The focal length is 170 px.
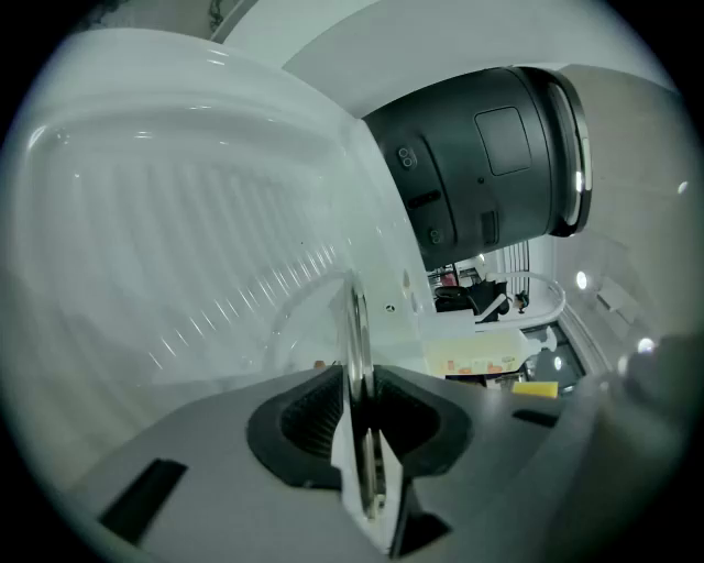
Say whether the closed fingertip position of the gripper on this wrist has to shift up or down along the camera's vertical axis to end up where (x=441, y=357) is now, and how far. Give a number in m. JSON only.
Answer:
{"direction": "down", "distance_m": 0.116}

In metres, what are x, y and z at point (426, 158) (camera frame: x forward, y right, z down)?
(0.328, 0.175, -0.300)

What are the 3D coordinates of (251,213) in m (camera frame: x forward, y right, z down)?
(0.112, -0.081, -0.054)

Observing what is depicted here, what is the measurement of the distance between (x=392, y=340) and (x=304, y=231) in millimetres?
279

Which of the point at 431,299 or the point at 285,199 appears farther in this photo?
the point at 431,299

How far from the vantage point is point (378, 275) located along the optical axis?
0.279 metres

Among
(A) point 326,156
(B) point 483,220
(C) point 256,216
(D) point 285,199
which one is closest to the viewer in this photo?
(C) point 256,216

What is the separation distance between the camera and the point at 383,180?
0.915ft

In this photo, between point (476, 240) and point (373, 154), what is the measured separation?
0.381 metres

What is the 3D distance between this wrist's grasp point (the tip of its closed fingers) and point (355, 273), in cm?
18.5

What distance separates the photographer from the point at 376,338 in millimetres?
344

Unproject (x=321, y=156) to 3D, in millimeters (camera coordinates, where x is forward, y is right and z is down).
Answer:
(195, -45, -174)

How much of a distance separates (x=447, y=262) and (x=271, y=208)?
0.523 m

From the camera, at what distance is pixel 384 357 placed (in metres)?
0.365

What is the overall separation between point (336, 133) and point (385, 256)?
0.652 feet

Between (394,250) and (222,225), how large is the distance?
0.824 ft

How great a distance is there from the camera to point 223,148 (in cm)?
8.5

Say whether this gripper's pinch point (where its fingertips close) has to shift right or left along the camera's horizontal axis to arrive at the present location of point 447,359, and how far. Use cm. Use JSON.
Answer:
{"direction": "right", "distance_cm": 19.6}

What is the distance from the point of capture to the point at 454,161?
308 mm

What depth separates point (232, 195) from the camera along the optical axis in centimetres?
9.7

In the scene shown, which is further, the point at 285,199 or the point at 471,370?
the point at 471,370

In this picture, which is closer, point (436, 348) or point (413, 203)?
point (436, 348)

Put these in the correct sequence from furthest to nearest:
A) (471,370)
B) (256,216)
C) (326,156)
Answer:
(471,370) > (326,156) > (256,216)

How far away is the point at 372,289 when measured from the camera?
0.294m

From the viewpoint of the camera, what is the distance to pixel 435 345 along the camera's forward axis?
0.332 meters

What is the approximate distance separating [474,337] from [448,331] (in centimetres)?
6.1

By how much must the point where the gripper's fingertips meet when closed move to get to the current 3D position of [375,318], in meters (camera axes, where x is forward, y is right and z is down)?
(0.211, 0.034, 0.019)
